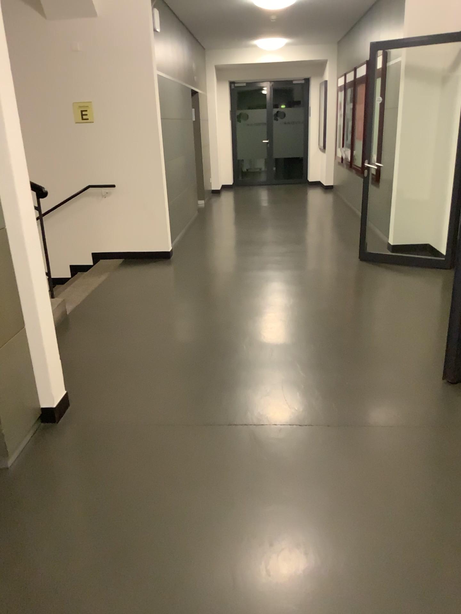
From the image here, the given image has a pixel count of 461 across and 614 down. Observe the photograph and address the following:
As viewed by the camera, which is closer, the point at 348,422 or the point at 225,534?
the point at 225,534

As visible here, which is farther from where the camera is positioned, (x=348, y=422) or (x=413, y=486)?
(x=348, y=422)

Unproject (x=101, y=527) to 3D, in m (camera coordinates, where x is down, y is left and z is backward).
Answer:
(0.91, 0.51, -2.02)

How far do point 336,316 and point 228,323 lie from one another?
0.87 metres

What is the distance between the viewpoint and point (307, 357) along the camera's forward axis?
3410 millimetres

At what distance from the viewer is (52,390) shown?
2719 mm

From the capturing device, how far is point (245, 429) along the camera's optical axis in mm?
2633

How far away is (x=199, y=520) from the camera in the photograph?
80.4 inches

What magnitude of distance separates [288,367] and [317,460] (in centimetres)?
98

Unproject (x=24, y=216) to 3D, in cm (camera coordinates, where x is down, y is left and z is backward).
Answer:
(-41, 100, -246)

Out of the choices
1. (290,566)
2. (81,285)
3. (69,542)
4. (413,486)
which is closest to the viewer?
(290,566)

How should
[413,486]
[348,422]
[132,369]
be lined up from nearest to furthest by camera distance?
[413,486] → [348,422] → [132,369]

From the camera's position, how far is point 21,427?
2.47m

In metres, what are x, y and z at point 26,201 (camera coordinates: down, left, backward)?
(-0.48, 0.98, -2.45)

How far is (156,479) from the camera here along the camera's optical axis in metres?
2.29

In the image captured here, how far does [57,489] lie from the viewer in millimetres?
2246

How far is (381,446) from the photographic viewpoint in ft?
8.02

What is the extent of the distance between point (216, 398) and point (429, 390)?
4.06 ft

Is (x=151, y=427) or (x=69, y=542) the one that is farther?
(x=151, y=427)

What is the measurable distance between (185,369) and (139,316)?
1090 mm

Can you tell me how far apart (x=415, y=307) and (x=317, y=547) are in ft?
8.91

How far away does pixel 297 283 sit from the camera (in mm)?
4953

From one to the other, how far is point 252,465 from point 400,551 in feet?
2.42
